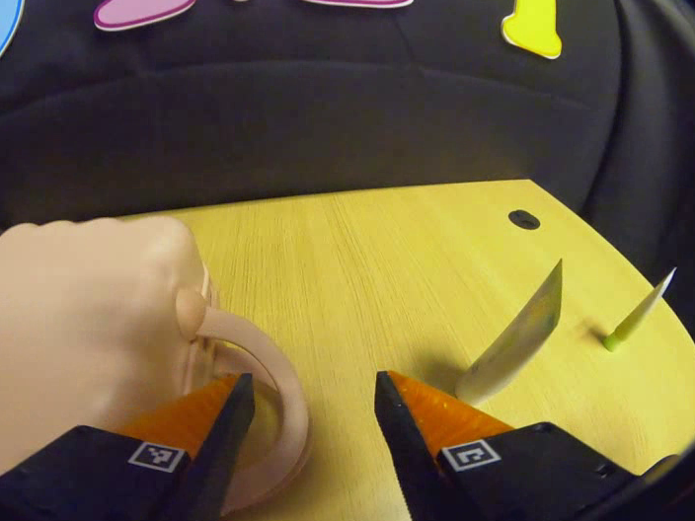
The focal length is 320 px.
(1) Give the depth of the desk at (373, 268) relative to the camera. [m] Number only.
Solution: 0.339
